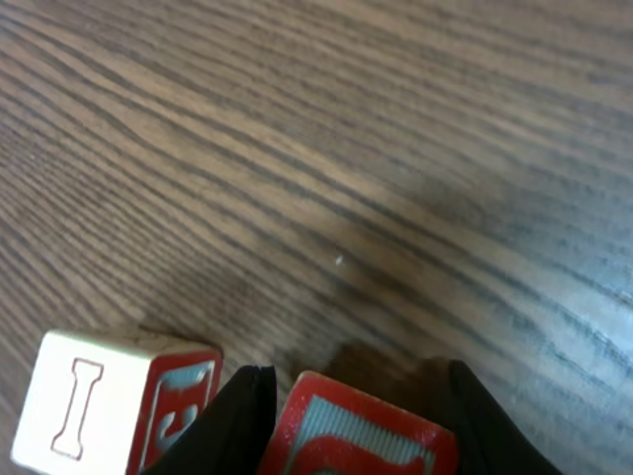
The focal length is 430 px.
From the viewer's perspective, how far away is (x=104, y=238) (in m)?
0.138

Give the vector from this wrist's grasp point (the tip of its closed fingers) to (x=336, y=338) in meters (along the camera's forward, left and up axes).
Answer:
(0.012, -0.001, 0.009)

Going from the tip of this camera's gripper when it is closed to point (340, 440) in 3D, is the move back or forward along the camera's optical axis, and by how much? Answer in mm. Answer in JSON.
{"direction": "back", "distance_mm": 21}

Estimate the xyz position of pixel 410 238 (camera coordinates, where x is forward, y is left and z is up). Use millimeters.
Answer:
(106, -24, 0)

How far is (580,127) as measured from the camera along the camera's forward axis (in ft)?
0.321

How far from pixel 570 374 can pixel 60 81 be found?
185 millimetres

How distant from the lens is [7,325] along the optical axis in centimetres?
14.4

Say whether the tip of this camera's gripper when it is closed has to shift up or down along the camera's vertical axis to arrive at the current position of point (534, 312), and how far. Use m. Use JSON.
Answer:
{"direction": "up", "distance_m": 0.017}

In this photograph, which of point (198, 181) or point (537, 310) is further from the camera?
point (198, 181)

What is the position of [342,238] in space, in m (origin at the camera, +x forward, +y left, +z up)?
(0.112, -0.007, 0.000)

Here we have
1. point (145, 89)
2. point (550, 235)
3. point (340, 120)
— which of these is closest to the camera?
point (550, 235)

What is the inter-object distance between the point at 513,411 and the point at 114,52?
166mm

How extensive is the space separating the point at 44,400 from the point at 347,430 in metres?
0.068

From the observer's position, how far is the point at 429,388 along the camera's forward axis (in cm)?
9.8

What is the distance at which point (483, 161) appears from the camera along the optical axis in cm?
10.4

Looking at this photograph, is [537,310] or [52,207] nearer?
[537,310]

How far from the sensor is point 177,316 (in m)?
0.124

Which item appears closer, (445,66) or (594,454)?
(594,454)

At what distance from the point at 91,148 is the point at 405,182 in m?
0.107

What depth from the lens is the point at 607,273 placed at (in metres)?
0.090

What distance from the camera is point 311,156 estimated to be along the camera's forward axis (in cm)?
12.0

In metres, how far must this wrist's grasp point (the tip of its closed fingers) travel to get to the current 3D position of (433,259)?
0.039

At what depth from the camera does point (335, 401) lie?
0.253 feet

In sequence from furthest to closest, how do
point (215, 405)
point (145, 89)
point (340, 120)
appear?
point (145, 89)
point (340, 120)
point (215, 405)

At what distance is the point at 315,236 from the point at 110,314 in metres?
0.068

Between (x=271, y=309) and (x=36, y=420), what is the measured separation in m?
0.056

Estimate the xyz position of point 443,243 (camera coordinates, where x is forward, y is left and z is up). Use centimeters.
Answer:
(10.3, -3.1, -0.1)
